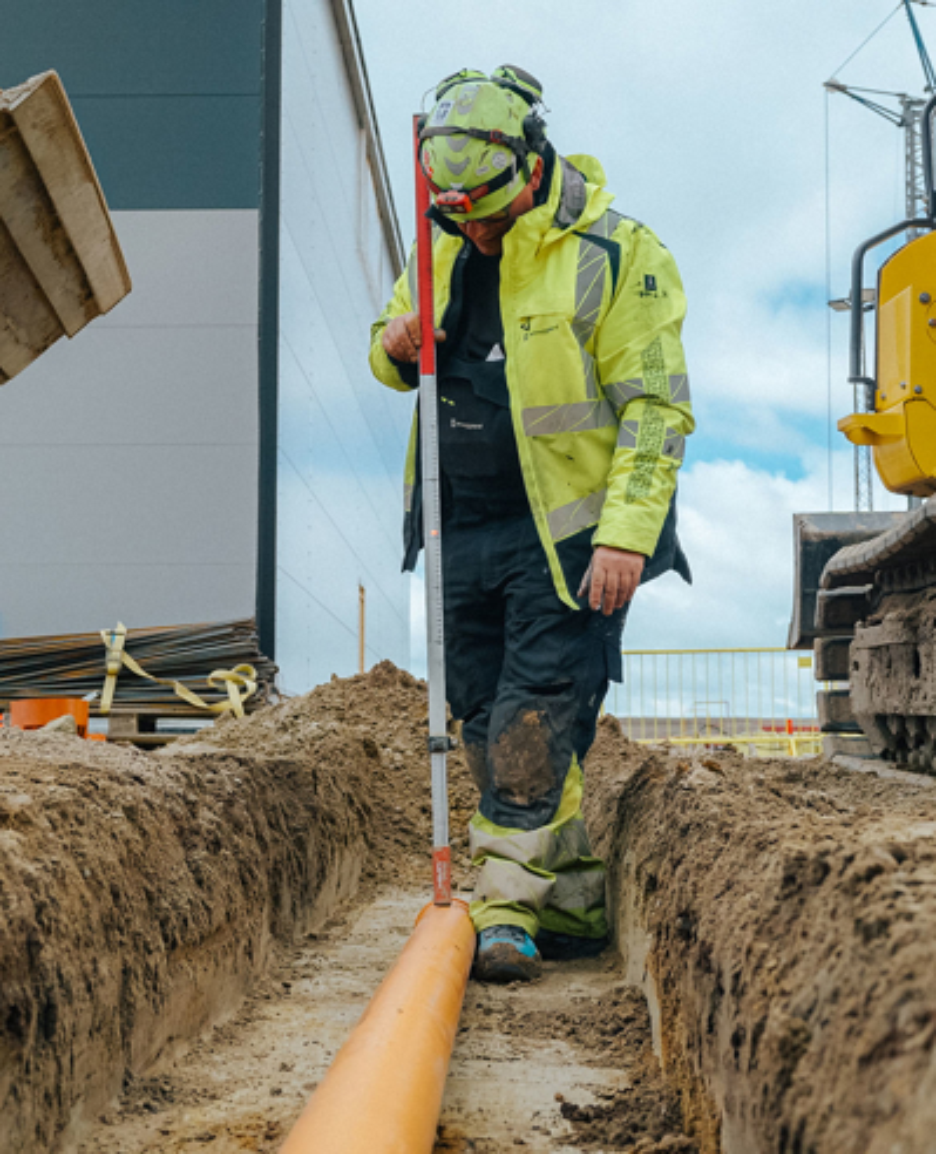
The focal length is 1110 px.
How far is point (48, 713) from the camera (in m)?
5.230
